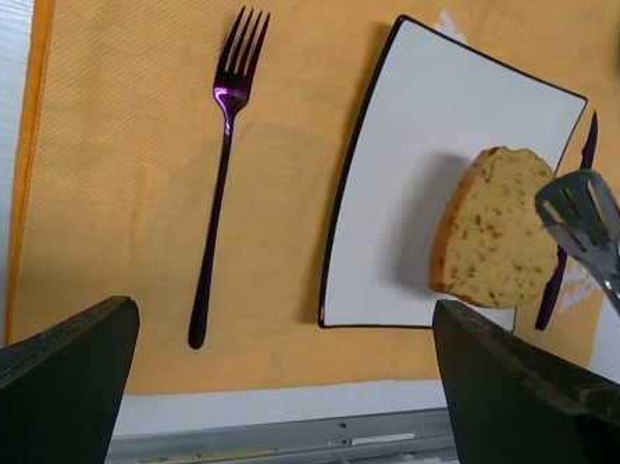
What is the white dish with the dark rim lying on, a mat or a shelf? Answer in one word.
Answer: Mat
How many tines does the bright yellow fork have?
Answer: The fork is not bright yellow; it is dark purple and has four tines.
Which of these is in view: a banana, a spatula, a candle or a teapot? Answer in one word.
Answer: Spatula
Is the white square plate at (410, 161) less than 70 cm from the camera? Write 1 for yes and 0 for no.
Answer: 1
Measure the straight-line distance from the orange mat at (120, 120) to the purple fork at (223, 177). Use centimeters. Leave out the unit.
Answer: 6.9
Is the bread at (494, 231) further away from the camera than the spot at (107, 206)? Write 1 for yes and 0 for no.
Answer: 1
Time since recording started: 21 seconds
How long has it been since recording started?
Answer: It has been 21 seconds since recording started.
